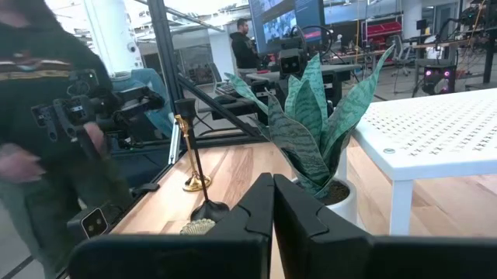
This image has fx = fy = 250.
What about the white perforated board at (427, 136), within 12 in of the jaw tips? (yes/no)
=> Yes.
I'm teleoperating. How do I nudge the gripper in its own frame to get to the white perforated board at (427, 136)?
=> 6.4 in to the right, 1.0 in down, 5.3 in forward.
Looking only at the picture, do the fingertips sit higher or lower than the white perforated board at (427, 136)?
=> Lower.
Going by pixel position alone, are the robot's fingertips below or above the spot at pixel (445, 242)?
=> Above.
